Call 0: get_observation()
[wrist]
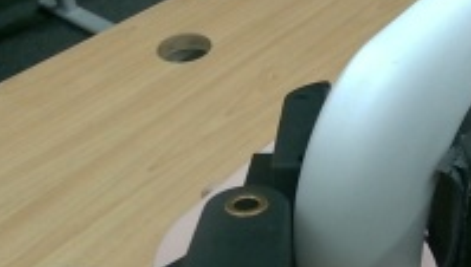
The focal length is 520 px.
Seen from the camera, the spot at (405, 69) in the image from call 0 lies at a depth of 0.080 metres.
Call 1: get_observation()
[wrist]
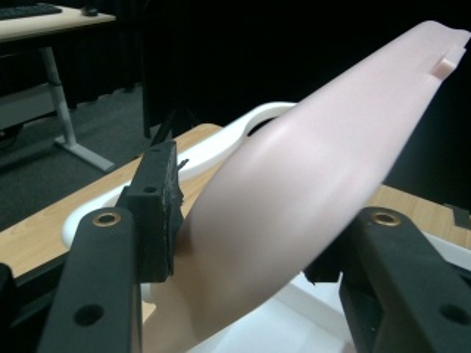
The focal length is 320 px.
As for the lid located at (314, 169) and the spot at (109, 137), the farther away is the spot at (109, 137).
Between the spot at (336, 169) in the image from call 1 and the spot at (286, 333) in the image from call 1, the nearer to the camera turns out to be the spot at (336, 169) in the image from call 1.
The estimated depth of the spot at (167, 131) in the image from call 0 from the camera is 0.411 metres.
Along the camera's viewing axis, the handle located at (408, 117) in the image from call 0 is 0.080 metres out.
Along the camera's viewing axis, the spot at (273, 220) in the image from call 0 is 0.075 metres out.
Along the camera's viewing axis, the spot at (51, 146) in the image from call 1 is 1.814 metres out.
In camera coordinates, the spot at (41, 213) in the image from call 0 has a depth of 0.364 metres.
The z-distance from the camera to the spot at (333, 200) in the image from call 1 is 0.073 metres.
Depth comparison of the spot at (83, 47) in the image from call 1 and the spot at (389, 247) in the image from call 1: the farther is the spot at (83, 47) in the image from call 1.
